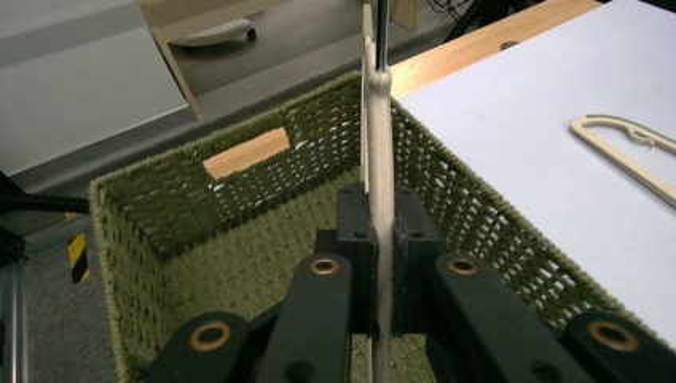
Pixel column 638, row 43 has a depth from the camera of 535 mm.
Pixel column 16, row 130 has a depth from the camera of 1144 mm.
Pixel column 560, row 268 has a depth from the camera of 214 mm.
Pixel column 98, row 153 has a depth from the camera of 1322 mm.
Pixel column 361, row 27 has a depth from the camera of 1815 mm.
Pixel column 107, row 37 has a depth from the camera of 1109 mm.
